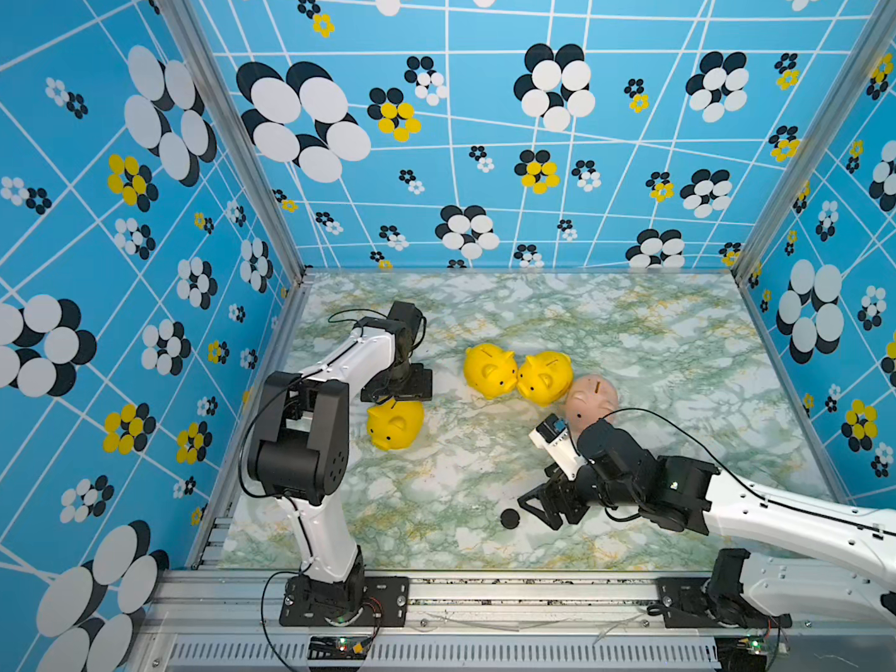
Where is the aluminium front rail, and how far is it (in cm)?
(790, 652), 69.7 cm
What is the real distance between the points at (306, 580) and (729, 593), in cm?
58.1
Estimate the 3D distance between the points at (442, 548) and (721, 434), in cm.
59.0
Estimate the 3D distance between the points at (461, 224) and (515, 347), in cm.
33.7
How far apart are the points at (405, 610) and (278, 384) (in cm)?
46.8
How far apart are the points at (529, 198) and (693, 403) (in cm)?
58.8
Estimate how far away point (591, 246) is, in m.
1.220
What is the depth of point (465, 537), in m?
0.823
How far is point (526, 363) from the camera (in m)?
0.928
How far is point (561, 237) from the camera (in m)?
1.200
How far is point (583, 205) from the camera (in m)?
1.115
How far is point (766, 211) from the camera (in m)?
1.103
